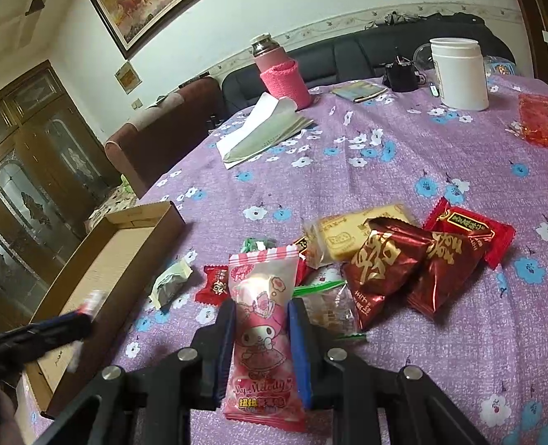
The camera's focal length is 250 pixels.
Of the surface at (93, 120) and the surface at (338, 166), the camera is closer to the surface at (338, 166).
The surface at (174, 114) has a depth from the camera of 1.42 m.
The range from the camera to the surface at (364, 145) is 0.29 m.
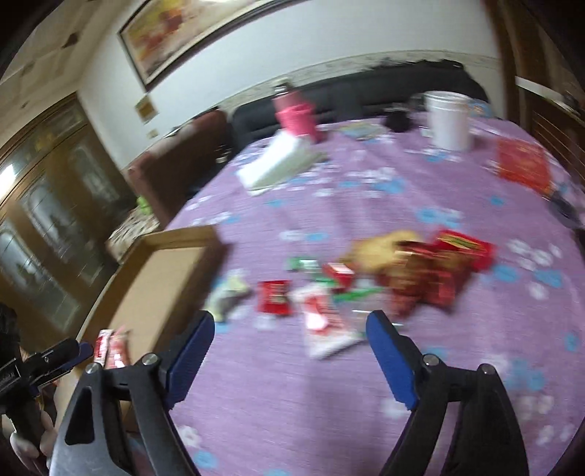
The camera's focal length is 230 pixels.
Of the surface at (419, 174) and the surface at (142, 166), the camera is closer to the surface at (419, 174).
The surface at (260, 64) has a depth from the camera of 1.27 m.
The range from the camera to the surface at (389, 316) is 0.18 m.
